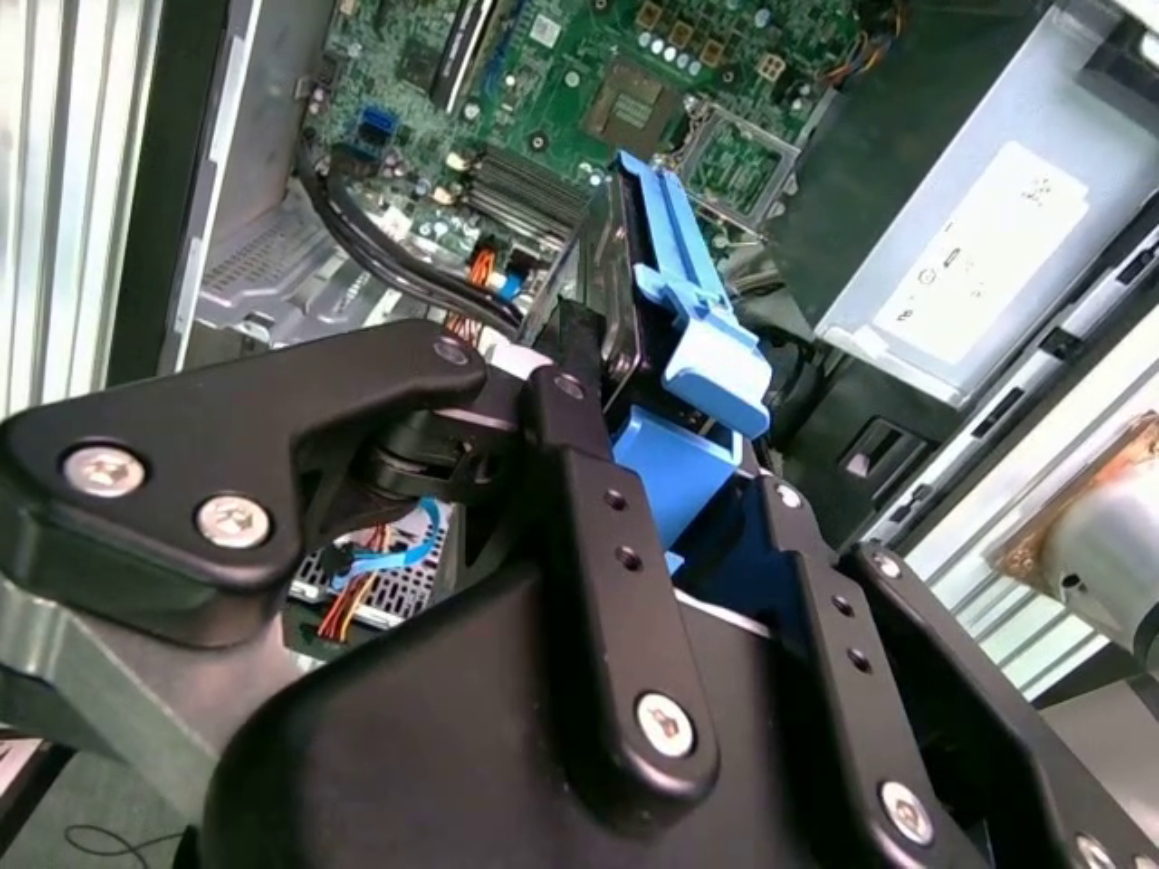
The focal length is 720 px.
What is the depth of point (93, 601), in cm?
6.2
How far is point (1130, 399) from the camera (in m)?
0.478
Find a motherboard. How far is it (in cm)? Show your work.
Position in the image: (473, 118)
Opposite edges: (316, 131), (808, 131)
Size in pixels = 808 - 316 = 492 px
True size: about 26.8 cm
Distance = focal length * true size / size in pixels = 720 * 26.8 / 492 = 39.2 cm
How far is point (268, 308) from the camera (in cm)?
32.7
